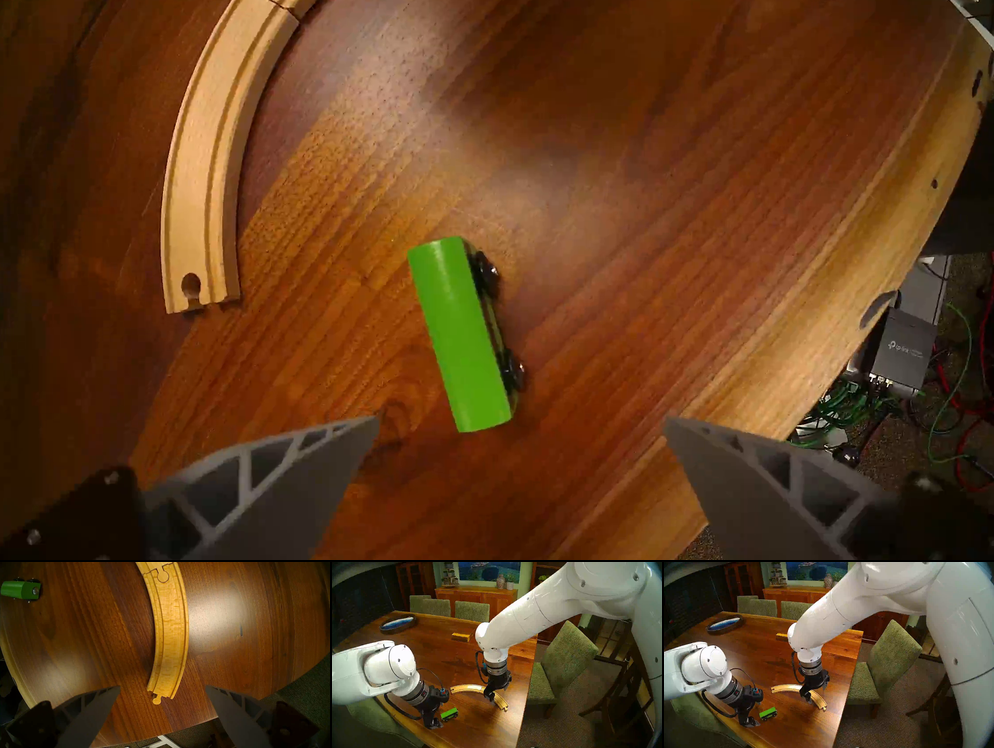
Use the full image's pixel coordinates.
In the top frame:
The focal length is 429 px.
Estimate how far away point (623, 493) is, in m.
0.190
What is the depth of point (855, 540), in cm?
5.9
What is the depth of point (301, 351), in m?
0.200
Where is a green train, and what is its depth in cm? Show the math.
Location: (459, 334)
Endpoints: (444, 238), (498, 425)
Size in the image = √((498 - 444)² + (425 - 238)²) = 195 px
Actual size ≈ 7.0 cm
Depth = focal length × actual size / size in the image = 429 × 7.0 / 195 = 15.4 cm
